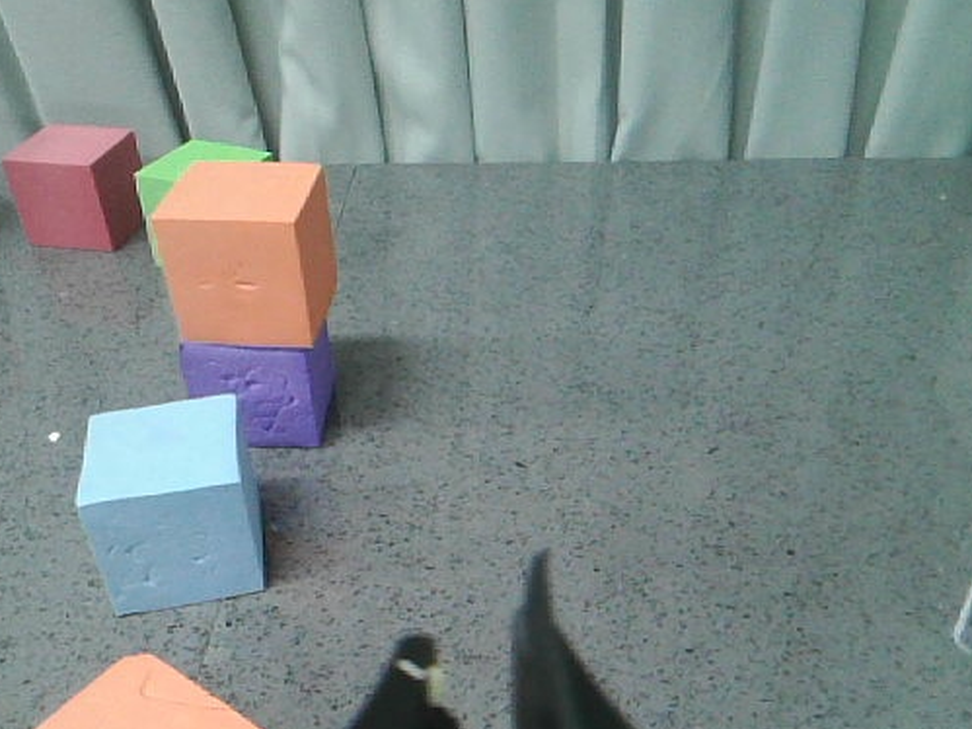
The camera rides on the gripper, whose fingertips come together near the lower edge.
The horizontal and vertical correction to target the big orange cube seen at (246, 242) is 0.10 m left and 0.01 m up.
